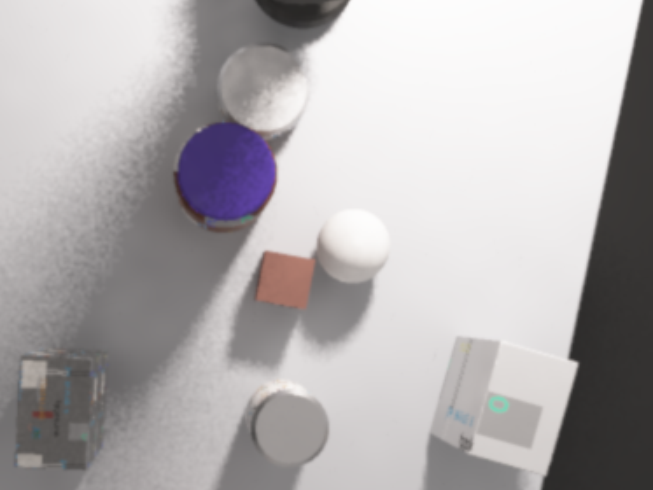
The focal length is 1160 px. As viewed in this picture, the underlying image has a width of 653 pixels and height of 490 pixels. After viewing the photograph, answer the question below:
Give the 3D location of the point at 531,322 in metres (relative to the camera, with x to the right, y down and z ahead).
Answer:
(0.193, 0.074, 1.112)

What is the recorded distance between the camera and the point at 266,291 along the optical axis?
1041mm

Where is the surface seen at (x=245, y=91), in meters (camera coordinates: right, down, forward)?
(-0.073, -0.139, 1.059)

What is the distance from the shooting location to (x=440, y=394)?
1.098 m

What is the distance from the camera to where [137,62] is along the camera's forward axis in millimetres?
1085

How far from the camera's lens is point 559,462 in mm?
1830

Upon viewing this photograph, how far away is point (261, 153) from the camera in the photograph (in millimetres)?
968

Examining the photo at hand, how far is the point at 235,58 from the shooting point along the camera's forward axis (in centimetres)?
106.0

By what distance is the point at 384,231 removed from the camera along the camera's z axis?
1.051m

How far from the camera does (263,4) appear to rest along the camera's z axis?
3.525 feet

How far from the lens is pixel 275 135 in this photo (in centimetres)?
107.4
